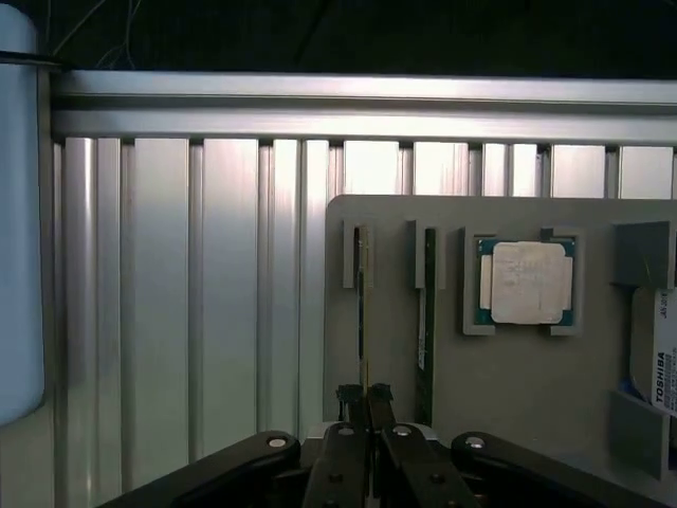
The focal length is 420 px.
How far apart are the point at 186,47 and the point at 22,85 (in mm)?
995

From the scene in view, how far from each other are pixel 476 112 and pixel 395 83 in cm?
5.0

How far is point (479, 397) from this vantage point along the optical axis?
0.233 metres

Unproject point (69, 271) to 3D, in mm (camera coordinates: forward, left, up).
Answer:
(239, 155, -7)

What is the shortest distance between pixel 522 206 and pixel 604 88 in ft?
0.283

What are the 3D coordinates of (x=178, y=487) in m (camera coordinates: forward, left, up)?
(0.080, 0.031, -0.044)

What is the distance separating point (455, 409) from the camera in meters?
0.233

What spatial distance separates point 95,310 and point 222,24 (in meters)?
1.042

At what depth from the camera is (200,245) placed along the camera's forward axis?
0.240m

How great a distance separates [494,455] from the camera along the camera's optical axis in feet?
0.308

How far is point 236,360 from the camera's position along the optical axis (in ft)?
0.785

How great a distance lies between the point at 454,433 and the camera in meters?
0.233

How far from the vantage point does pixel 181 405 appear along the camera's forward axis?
24.0 centimetres

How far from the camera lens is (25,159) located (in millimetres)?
207

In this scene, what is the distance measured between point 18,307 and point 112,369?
6.0 centimetres

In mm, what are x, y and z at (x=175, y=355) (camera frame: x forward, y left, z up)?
(239, 94, -55)

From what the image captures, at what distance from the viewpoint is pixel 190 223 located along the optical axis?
240 mm

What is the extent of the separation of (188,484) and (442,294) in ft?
0.574

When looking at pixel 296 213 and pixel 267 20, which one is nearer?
pixel 296 213

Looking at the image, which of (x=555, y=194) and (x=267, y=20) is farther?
(x=267, y=20)

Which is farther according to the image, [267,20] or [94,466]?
[267,20]
